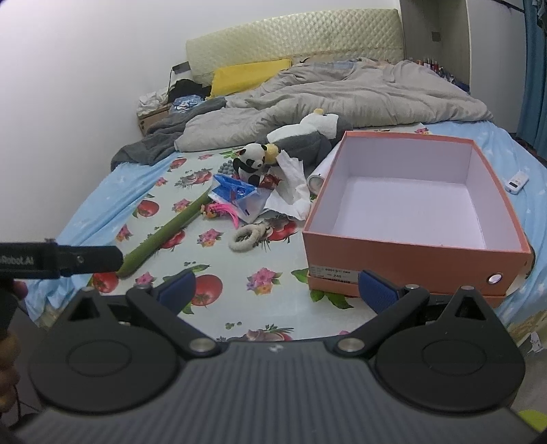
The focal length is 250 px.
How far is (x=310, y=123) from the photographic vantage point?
2.197 feet

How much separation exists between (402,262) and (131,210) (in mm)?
717

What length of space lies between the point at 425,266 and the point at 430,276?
2.2cm

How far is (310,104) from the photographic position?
81.3cm

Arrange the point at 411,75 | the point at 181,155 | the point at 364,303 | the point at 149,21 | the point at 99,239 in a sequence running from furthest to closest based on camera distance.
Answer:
the point at 149,21
the point at 411,75
the point at 181,155
the point at 99,239
the point at 364,303

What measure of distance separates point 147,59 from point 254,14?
102.2cm

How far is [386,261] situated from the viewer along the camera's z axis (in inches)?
11.19

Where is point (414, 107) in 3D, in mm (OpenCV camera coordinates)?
(498, -377, 773)

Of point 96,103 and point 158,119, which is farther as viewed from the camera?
point 158,119

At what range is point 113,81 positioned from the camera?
1.462m

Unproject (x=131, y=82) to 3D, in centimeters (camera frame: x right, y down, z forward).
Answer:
(-120.6, -105.8, 164.4)

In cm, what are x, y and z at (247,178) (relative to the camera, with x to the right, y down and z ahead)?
(-7.2, -7.6, 58.7)

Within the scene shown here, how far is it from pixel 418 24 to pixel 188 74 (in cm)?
209.6

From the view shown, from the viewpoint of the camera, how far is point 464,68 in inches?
52.84

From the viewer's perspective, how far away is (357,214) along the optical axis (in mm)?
491

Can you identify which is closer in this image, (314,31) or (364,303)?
(364,303)

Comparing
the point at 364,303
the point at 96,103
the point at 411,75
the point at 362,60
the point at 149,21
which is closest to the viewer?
the point at 364,303

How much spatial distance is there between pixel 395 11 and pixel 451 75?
0.708 meters

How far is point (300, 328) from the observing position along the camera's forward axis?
329mm

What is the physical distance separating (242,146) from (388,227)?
60.2 centimetres

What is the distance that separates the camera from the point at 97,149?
55.88 inches

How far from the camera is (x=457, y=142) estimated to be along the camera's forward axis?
0.439m
